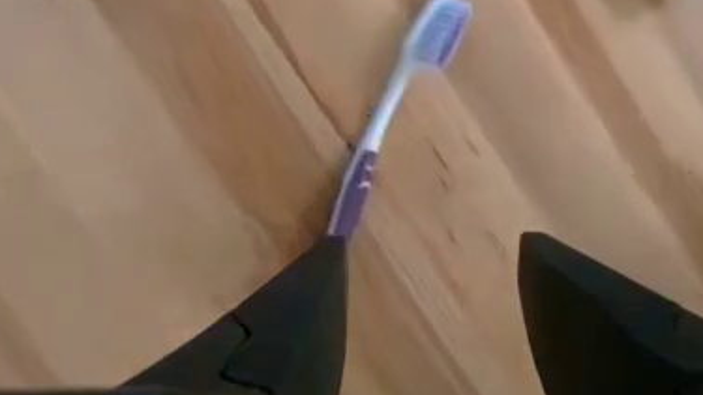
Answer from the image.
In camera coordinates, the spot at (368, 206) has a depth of 0.221 m.
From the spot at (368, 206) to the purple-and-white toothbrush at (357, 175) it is 0.013 m.
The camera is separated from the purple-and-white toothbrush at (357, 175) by 0.217 m.
